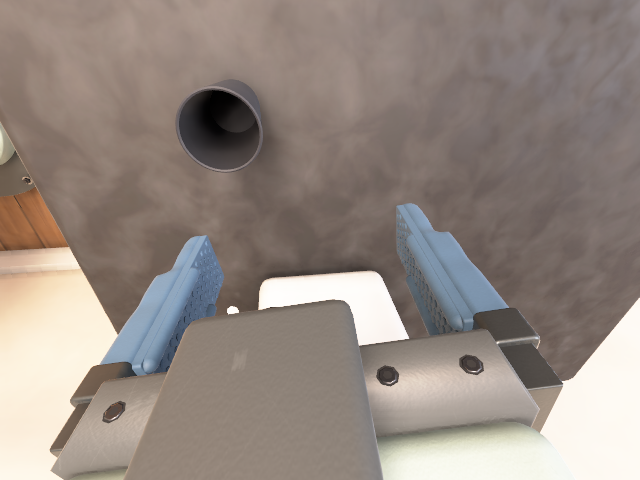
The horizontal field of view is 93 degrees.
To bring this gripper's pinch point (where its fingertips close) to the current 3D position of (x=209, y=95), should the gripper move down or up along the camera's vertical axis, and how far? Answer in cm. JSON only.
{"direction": "up", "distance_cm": 11.4}

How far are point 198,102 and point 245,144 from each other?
1.63 inches

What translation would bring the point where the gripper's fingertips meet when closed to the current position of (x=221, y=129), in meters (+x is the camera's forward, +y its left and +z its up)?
(0.096, 0.075, 0.094)

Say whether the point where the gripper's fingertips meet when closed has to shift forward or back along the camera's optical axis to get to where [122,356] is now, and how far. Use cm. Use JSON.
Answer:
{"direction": "back", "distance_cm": 6.6}

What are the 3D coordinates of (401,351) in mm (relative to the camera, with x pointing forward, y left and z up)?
(69, -19, -25)

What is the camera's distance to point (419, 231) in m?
0.126

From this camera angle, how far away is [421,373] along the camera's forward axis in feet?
0.210

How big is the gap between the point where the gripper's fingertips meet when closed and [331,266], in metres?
0.214

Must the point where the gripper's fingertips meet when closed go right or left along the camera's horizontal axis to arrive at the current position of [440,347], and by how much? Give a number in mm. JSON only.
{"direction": "right", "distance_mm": 35}

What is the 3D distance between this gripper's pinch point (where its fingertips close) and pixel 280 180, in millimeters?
157

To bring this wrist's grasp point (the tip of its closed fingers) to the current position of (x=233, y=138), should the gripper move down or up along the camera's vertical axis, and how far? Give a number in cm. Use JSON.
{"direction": "up", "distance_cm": 8.5}

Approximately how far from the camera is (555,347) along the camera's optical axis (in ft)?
1.764

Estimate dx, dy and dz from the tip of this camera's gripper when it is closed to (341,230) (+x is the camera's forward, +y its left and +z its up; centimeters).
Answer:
(18.3, -3.2, 1.2)

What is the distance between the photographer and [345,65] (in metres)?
0.251

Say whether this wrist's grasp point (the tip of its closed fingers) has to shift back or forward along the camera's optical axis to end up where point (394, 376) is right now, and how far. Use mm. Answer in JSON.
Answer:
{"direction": "back", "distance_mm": 94}

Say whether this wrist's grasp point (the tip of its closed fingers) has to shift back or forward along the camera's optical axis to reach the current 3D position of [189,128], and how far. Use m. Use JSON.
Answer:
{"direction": "forward", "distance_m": 0.043}

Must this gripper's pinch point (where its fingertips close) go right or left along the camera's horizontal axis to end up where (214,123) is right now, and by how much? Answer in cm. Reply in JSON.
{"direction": "left", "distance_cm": 8.0}

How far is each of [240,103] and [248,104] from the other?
0.079 m

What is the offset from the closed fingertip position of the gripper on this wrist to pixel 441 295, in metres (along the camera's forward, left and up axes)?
(-0.062, -0.046, -0.016)

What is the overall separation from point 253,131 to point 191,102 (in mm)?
58
